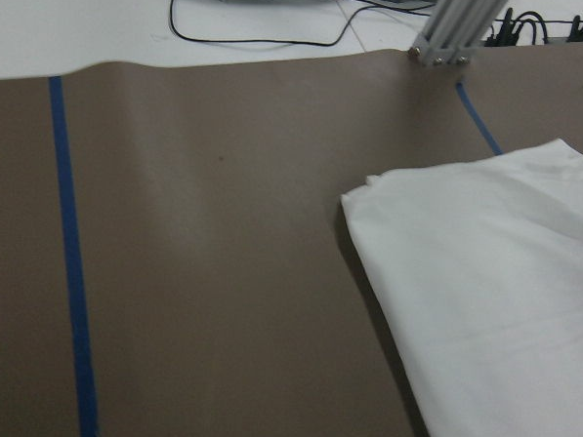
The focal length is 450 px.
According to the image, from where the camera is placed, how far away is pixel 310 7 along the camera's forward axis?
699 mm

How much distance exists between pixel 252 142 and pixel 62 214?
16.3cm

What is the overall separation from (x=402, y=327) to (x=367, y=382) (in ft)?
0.162

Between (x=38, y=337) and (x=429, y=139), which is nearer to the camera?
(x=38, y=337)

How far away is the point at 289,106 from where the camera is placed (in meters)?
0.432

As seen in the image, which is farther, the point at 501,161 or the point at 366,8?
the point at 366,8

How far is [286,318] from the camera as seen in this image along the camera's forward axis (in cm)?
32.3

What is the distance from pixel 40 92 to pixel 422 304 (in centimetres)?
35.7

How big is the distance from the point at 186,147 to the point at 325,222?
0.133 meters

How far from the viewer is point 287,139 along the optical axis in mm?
411

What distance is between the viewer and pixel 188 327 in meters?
0.305

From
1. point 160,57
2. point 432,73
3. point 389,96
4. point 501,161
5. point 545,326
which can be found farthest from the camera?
point 160,57

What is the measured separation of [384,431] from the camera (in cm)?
29.7

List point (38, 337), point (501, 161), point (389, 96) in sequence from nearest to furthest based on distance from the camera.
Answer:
1. point (38, 337)
2. point (501, 161)
3. point (389, 96)

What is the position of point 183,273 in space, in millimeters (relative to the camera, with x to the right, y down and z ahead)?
(-77, 39, 324)

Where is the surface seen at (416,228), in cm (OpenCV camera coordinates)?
(10.5, 0.9, 38.4)

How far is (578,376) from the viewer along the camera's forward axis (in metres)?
0.345

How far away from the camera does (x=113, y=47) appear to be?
1.868ft

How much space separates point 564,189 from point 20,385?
1.599ft

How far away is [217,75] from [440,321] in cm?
29.6

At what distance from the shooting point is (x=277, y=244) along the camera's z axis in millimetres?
353

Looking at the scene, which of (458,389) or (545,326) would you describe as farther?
(545,326)

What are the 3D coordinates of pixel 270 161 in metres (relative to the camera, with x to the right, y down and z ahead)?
(-0.019, -0.050, 0.393)
